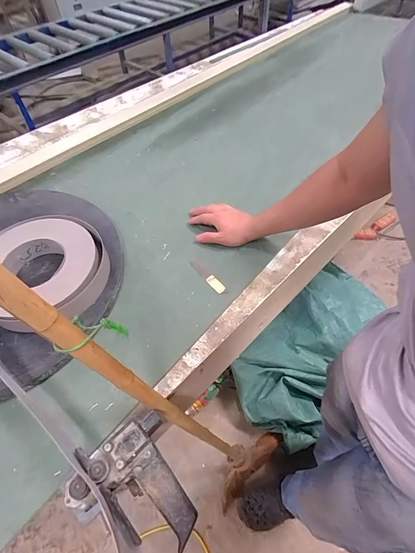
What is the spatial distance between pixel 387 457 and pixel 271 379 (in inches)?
26.08

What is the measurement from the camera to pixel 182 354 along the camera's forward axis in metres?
0.512

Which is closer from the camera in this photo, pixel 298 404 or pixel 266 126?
pixel 266 126

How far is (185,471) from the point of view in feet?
3.454

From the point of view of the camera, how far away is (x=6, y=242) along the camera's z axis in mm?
573

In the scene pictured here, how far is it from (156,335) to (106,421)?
0.489 feet

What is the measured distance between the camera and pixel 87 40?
1.915m

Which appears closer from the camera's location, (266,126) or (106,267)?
(106,267)

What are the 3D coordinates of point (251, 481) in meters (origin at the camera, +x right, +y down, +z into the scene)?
(0.150, 0.701, 1.026)

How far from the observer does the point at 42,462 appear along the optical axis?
42.5 cm

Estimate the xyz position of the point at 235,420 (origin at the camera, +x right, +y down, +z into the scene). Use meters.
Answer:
(0.108, 0.550, 1.148)

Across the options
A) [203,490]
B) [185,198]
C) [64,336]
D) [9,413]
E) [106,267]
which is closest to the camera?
[64,336]

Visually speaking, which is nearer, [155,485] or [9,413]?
[155,485]

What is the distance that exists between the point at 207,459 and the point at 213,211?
2.951ft

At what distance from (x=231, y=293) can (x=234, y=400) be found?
73.3 centimetres

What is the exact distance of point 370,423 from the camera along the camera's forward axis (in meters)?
0.426

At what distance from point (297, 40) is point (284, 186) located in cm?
93.0

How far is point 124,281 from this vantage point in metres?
0.575

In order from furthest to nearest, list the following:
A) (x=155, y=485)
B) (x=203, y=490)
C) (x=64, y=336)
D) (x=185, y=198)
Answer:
1. (x=203, y=490)
2. (x=185, y=198)
3. (x=155, y=485)
4. (x=64, y=336)

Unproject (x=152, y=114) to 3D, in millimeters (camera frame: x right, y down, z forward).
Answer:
(-172, -506, 935)

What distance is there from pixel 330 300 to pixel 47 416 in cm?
96.1

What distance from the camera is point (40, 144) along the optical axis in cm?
88.6

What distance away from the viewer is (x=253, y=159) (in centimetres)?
80.4
